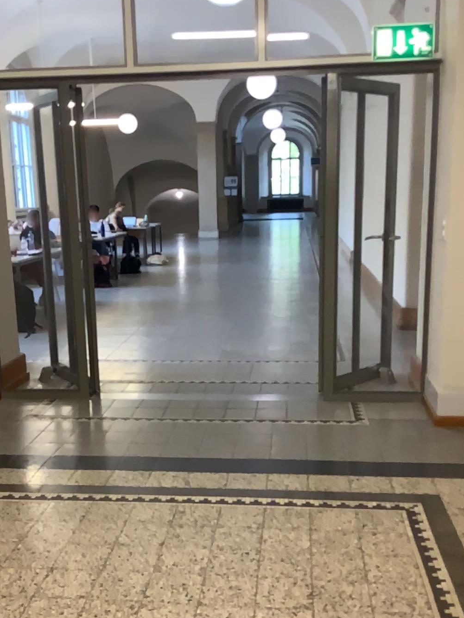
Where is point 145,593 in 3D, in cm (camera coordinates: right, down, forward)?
(-31, 103, 260)

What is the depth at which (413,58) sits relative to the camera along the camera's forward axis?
4580 millimetres

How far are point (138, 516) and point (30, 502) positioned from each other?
55 cm

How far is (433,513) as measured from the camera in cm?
321

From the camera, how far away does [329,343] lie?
16.3 ft

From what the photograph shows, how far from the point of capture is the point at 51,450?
4.04 meters

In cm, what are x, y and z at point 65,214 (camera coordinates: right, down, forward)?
(-114, -64, 500)

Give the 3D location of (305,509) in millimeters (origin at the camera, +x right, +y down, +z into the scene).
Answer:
(331, 909, 3278)

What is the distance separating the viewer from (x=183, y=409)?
185 inches

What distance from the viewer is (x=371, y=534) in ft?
9.94

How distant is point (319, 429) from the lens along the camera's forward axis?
171 inches

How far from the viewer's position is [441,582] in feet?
8.69

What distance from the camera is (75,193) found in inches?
196
